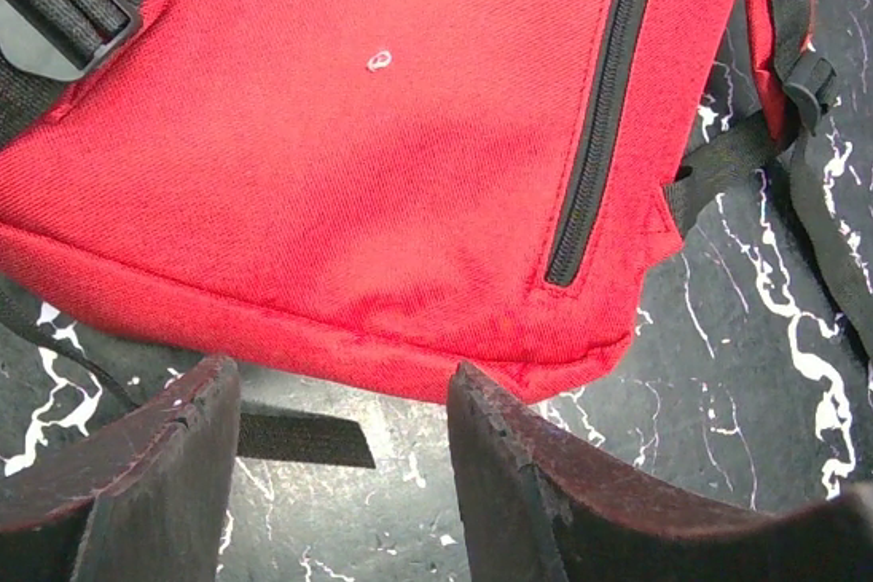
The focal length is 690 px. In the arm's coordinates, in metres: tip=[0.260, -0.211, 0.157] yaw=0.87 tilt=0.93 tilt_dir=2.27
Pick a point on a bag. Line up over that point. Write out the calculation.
Bag: at (295, 129)
Spot straight below the gripper: (291, 356)
Gap right in the picture ≈ -0.001 m
Gap up in the picture ≈ 0.068 m
Picture right, in the arm's axes = (cos(yaw), sin(yaw)) = (cos(0.87), sin(0.87)) = (0.645, 0.764)
Picture up, in the arm's axes = (-sin(yaw), cos(yaw)) = (-0.764, 0.645)
Move = gap right · picture right + gap up · picture up = -0.001 · (0.645, 0.764) + 0.068 · (-0.764, 0.645) = (-0.053, 0.043) m
New position = tip + move = (0.260, -0.211) + (-0.053, 0.043) = (0.207, -0.168) m
Distance to move = √((-0.053)² + 0.043²) = 0.068 m
Lined up already (within 0.02 m)? 0.068 ≥ 0.02, so no
